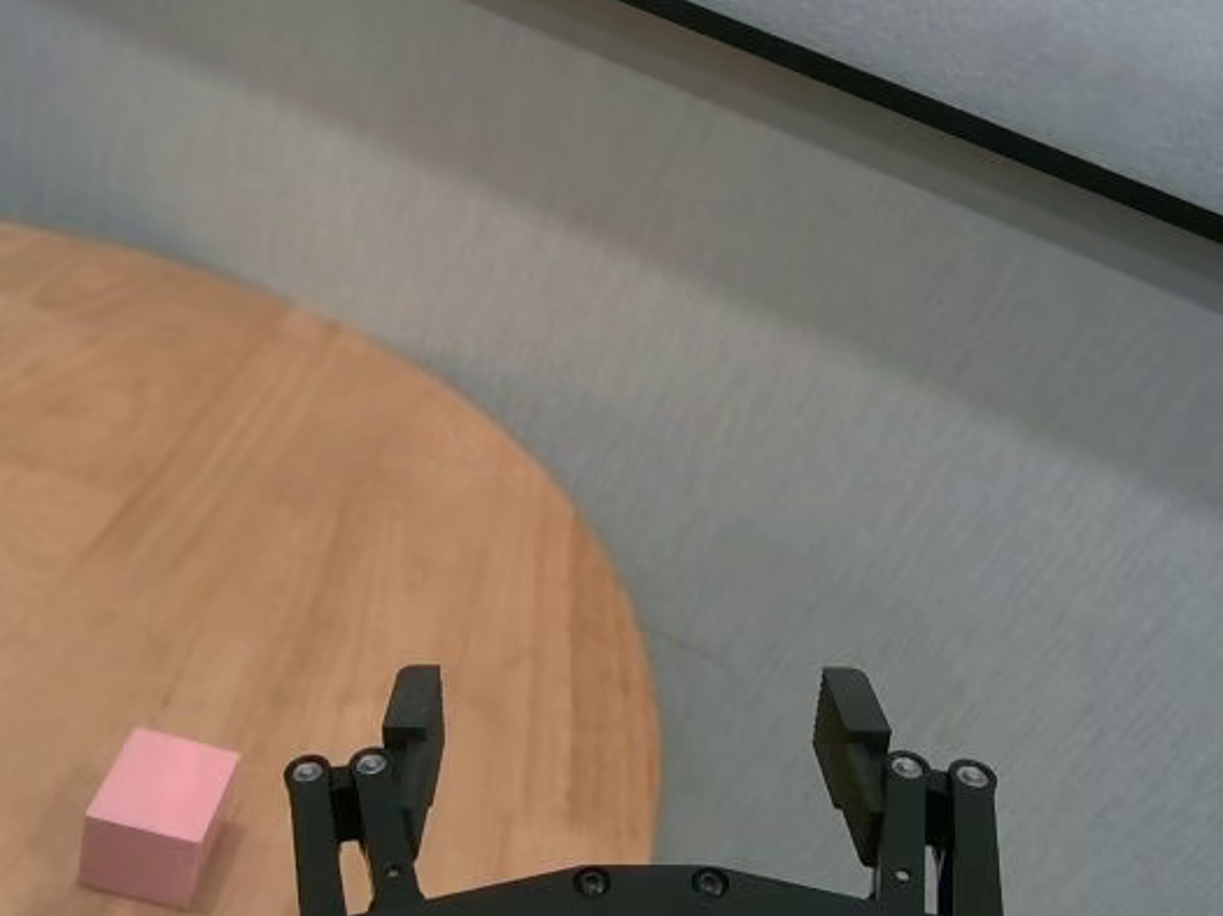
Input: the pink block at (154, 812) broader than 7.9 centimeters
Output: nope
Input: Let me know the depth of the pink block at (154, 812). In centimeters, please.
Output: The depth is 23.7 centimeters.
